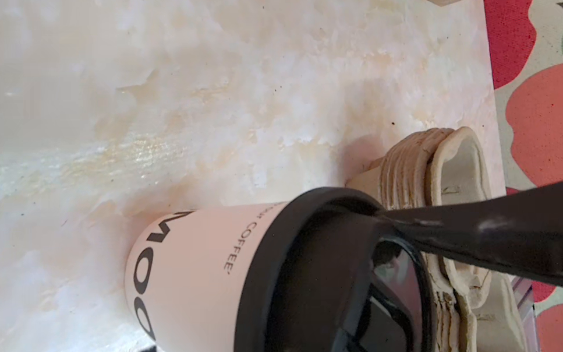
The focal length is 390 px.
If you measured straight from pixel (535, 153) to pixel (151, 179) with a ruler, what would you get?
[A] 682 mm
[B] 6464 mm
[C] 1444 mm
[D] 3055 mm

[A] 682 mm

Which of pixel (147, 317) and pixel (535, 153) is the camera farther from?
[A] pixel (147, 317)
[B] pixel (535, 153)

[B] pixel (535, 153)

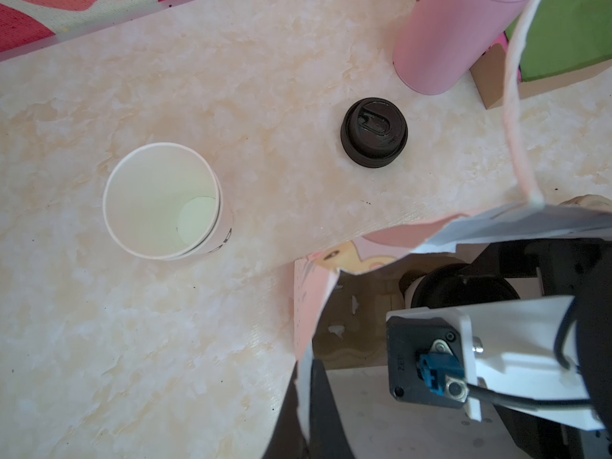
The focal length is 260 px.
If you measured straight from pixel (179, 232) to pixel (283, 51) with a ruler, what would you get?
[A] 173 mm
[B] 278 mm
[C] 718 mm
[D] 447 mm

[B] 278 mm

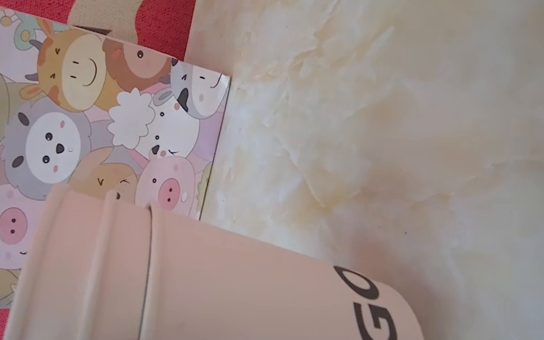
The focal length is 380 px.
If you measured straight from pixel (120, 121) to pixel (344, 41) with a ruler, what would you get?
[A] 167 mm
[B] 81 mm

[A] 167 mm

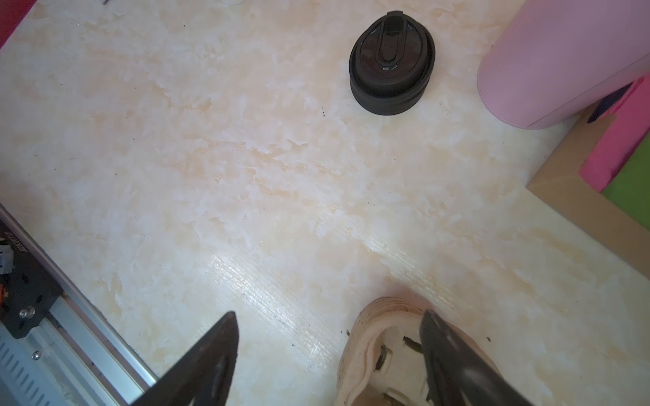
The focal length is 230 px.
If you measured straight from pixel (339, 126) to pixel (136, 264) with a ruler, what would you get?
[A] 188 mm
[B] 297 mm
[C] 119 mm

[B] 297 mm

